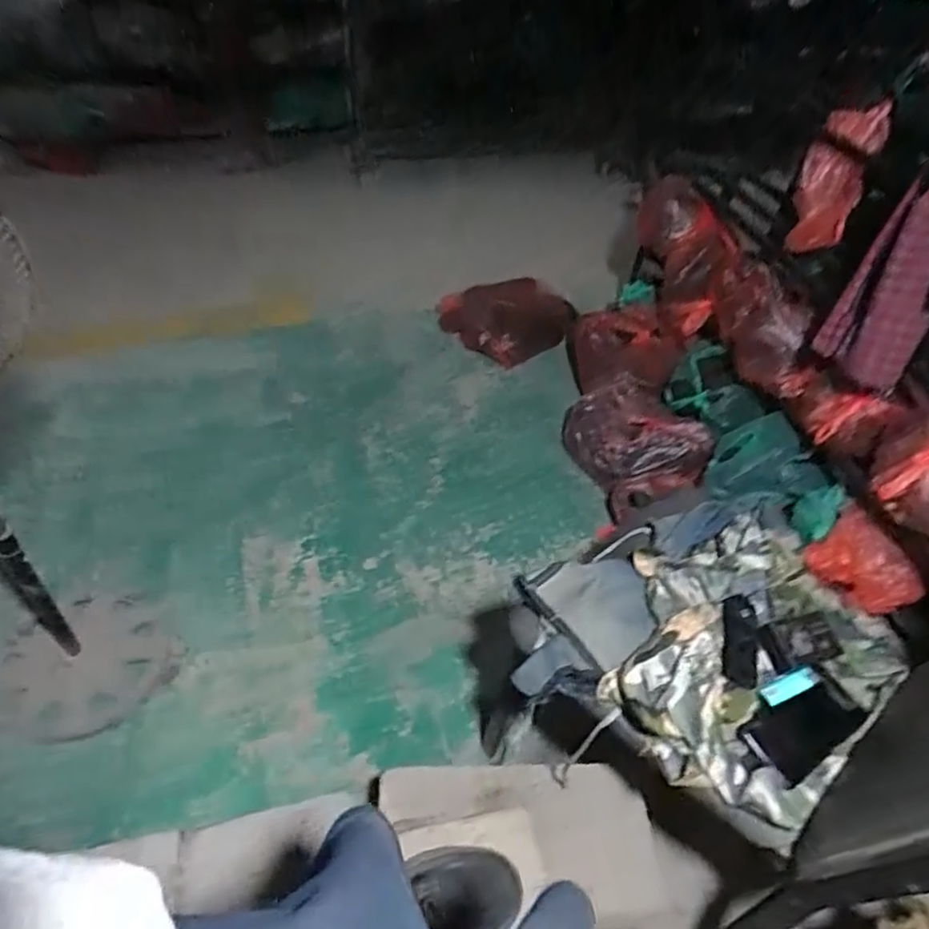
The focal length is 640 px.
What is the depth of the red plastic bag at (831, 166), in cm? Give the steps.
Edge pixels: (864, 108), (797, 253)
Actual span ≈ 31.9 cm
Span in the image = √((864 − 797)² + (253 − 108)²) = 160 px
Depth = focal length × actual span ÷ span in the image = 640 × 31.9 ÷ 160 = 127.6 cm
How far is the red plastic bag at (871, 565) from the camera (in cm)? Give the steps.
Edge pixels: (836, 520), (917, 602)
Actual span ≈ 22.7 cm
Span in the image = √((917 − 836)² + (602 − 520)²) = 115 px
Depth = focal length × actual span ÷ span in the image = 640 × 22.7 ÷ 115 = 126.3 cm
